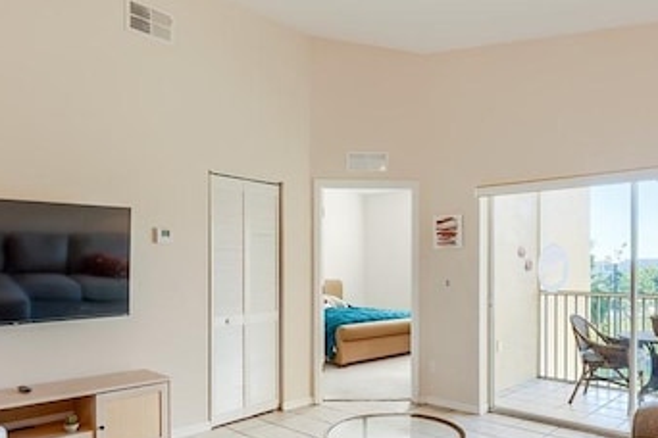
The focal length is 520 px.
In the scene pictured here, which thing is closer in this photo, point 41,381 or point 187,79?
point 41,381

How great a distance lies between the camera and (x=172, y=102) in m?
4.15

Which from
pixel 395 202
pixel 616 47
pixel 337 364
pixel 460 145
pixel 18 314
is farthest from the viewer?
pixel 395 202

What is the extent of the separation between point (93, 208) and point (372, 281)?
21.2 ft

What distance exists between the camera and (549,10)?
12.5 ft

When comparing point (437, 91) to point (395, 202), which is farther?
point (395, 202)

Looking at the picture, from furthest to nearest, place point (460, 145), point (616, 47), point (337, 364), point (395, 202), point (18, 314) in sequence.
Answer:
point (395, 202)
point (337, 364)
point (460, 145)
point (616, 47)
point (18, 314)

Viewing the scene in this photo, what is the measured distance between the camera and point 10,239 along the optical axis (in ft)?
10.5

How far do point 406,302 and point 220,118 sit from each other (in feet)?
18.2

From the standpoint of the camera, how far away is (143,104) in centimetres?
400

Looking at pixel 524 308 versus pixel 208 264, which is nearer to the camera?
pixel 208 264

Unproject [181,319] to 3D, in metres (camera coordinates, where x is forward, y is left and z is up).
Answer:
(4.07, 1.09, -0.78)

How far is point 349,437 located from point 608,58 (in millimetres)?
3354

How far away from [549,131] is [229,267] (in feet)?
9.32

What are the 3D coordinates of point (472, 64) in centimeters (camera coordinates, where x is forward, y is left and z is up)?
(465, -129, 135)

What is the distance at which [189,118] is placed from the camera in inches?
167

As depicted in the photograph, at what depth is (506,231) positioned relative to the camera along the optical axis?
4.90 metres

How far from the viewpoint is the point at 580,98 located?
4.02 meters

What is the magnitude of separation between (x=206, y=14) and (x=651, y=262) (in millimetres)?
4077

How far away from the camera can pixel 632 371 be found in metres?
3.80

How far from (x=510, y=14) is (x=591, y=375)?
10.3 ft

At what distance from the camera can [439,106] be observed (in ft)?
15.8

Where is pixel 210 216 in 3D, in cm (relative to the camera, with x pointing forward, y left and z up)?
(431, 91, 0)
